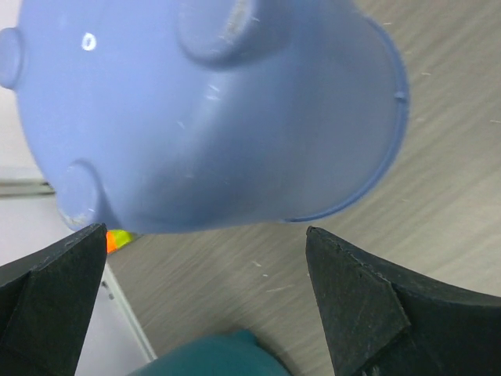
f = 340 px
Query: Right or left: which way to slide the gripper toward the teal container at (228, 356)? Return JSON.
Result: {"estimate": "right"}
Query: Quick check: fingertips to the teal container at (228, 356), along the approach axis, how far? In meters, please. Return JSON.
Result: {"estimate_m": 0.016}
